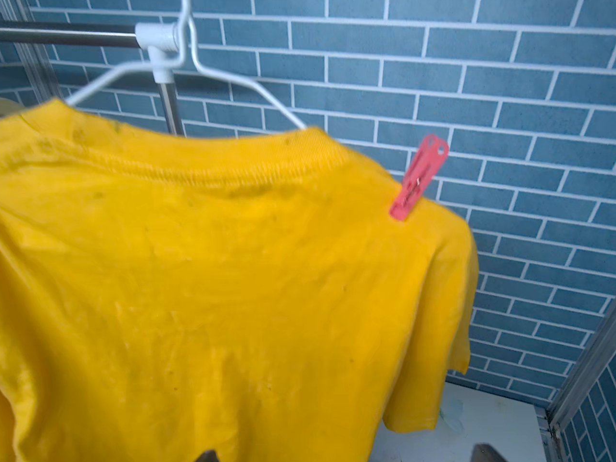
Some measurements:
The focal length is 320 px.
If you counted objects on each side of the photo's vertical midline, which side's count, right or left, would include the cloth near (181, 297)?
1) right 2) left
2
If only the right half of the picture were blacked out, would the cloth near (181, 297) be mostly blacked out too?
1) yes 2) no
2
